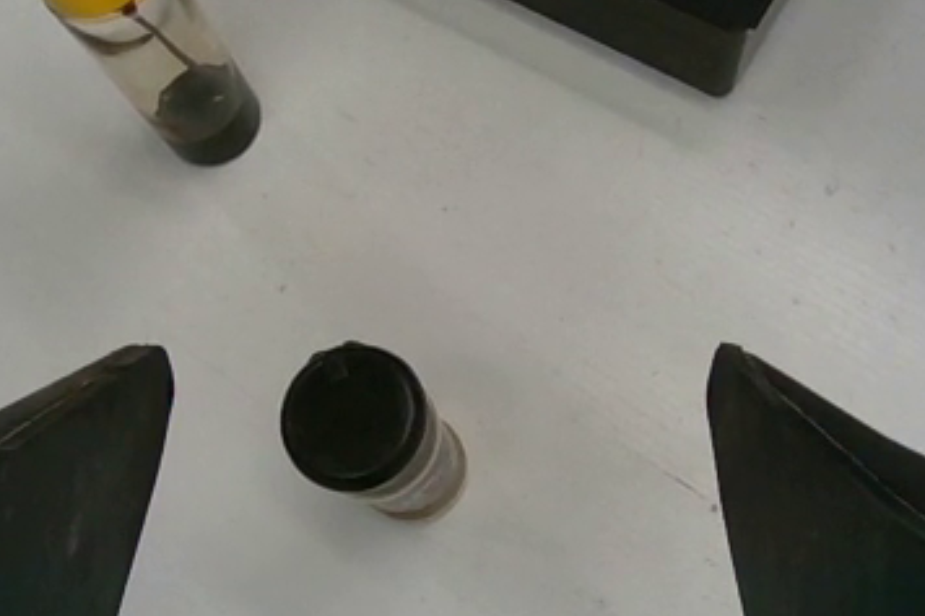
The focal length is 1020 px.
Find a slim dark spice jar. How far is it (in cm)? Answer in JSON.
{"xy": [367, 432], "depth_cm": 27.7}
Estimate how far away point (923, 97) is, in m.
0.404
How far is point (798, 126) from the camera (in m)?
0.405
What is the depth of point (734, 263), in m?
0.389
